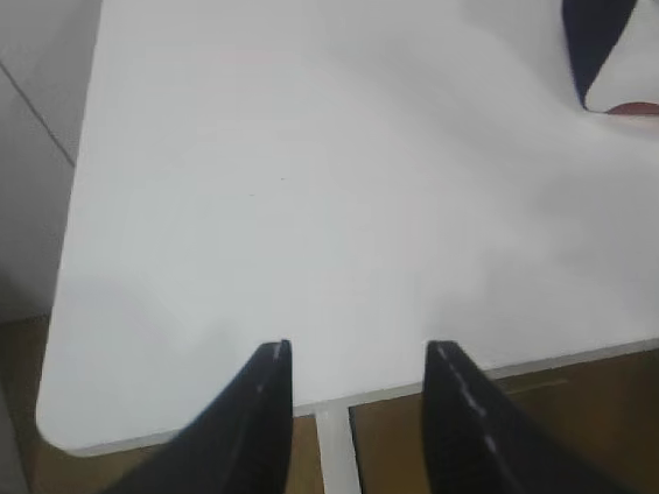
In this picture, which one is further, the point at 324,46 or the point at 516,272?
the point at 324,46

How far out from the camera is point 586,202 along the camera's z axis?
0.379m

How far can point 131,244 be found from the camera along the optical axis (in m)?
0.407

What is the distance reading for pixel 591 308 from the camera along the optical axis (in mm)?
335

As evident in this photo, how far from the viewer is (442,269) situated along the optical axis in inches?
14.30

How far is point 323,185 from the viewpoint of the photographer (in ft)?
1.369

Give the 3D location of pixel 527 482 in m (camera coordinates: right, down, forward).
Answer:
(0.024, 0.028, 0.070)

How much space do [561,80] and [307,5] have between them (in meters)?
0.255

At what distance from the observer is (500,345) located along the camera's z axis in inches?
12.97

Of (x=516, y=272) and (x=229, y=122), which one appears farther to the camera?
(x=229, y=122)

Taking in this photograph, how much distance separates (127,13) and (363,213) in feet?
1.201

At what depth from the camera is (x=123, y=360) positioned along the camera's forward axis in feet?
1.163

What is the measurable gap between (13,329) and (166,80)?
1197mm

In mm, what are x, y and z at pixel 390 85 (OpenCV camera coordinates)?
(51, -135, 474)

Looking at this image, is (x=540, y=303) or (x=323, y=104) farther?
(x=323, y=104)

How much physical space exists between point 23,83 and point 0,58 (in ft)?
0.150

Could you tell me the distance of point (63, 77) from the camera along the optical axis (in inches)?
32.95

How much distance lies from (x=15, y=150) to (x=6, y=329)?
696 mm

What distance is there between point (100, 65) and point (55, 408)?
1.088 feet

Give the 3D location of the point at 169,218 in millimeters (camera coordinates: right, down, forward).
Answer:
(-115, -21, 417)

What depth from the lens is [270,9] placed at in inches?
22.08
